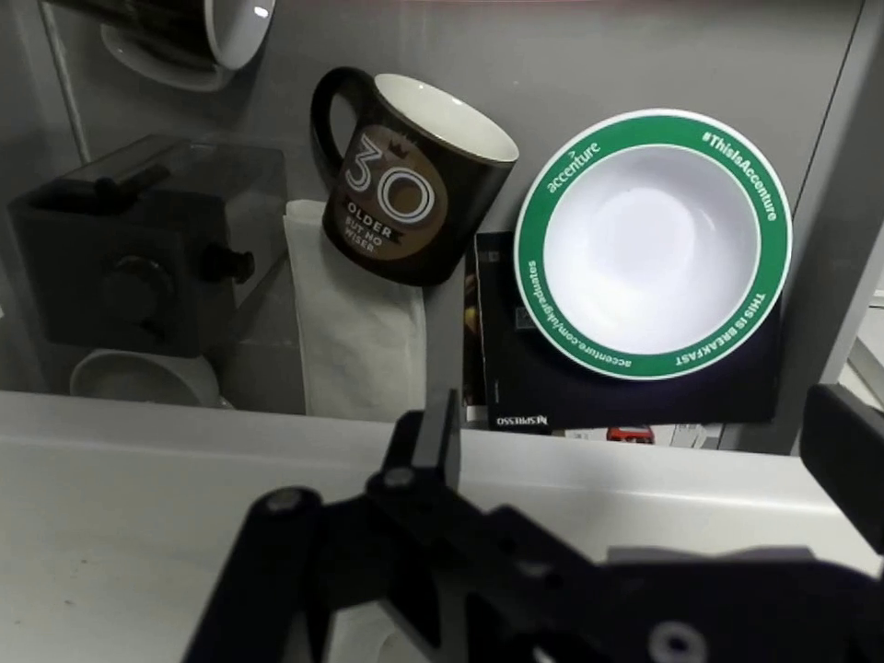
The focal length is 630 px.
| the bowl at (653,228) width, estimated (cm) | 16.4 |
| camera range to the black box at (546,394) (cm) | 46.6 |
| distance camera to the bowl at (653,228) (cm) | 41.4 |
